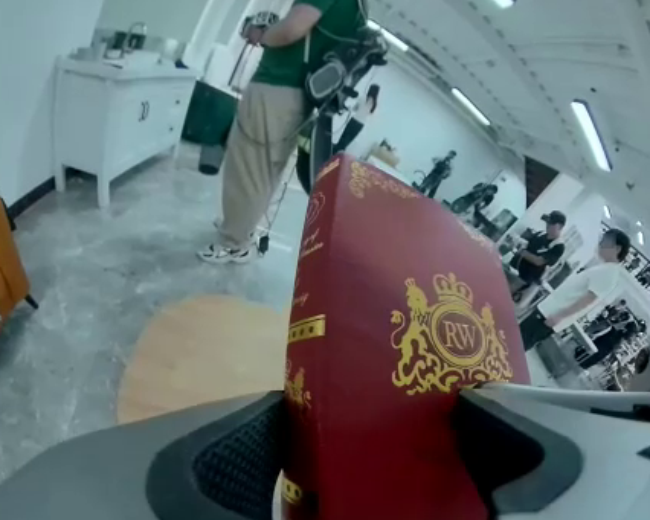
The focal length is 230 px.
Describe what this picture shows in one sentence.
A gripper holds a dark red book-like object with gold decoration in a bright room where several people are standing in the background.
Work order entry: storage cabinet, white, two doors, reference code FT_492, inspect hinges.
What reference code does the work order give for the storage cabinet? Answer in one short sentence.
The reference code is FT_492.
nearer the camera? the red book at 391,395 or the spot at 467,86
red book at 391,395
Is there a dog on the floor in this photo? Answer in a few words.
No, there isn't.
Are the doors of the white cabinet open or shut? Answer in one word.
Shut
